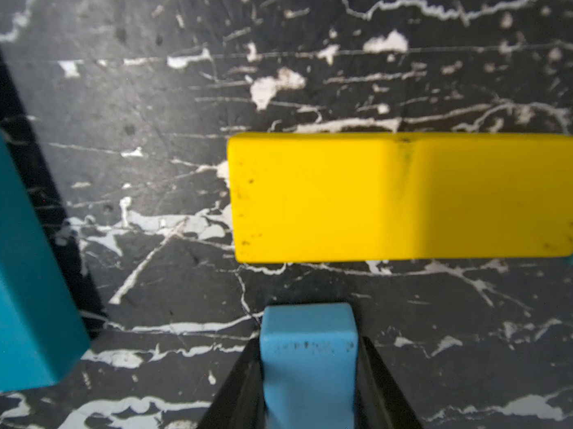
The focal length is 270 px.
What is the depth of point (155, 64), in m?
0.07
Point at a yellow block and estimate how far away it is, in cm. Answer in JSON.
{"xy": [341, 196], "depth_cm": 6.6}
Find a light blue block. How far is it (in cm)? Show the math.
Pixel: (309, 337)
Endpoints: (263, 372), (355, 368)
Span in the image = √((355 − 263)² + (372 − 368)²) = 92 px
Real span ≈ 2.6 cm
Depth = focal length × real span ÷ span in the image = 270 × 2.6 ÷ 92 = 7.6 cm
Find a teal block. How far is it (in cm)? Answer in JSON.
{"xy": [9, 339], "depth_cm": 7.4}
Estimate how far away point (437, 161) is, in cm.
6.5
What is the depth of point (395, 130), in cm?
7.6
